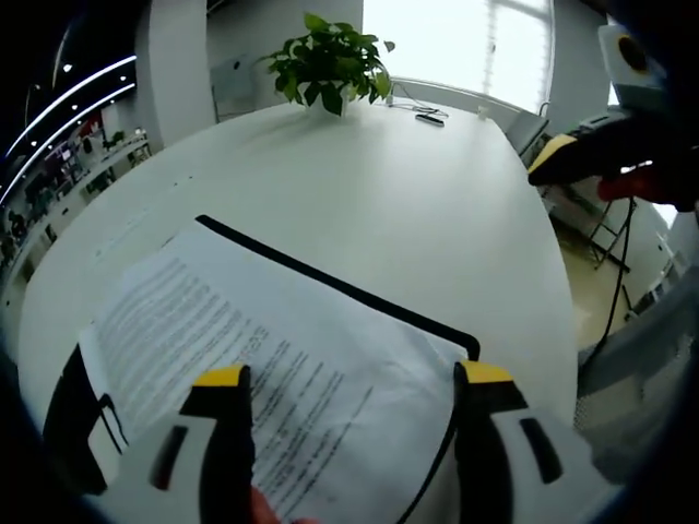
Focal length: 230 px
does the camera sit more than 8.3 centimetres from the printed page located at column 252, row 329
Yes.

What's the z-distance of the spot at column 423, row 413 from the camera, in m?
Approx. 0.097 metres.

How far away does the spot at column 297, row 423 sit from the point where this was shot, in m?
Approx. 0.095 metres.

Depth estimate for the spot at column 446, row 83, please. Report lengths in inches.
Approx. 58.5 inches.

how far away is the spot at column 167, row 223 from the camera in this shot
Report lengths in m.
Approx. 0.235 metres.

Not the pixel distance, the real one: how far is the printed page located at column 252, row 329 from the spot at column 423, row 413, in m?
Approx. 0.114 metres.

